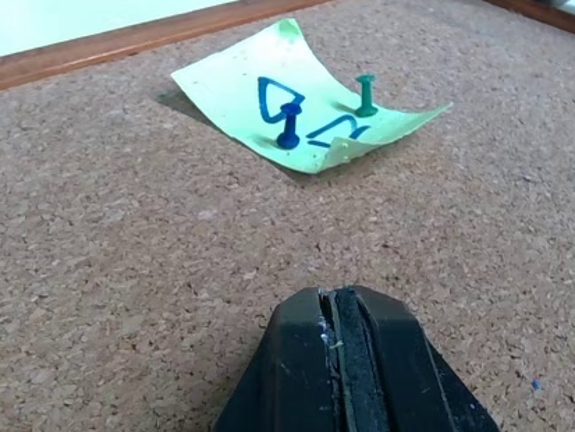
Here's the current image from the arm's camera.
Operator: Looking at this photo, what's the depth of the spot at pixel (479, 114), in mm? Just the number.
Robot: 196
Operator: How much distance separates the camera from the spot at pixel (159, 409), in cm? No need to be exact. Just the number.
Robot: 10
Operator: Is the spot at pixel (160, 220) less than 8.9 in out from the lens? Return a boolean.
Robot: True
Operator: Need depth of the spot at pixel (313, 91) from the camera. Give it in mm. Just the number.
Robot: 194
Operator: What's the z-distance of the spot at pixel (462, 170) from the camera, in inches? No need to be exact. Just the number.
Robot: 7
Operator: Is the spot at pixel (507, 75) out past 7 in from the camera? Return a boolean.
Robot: True
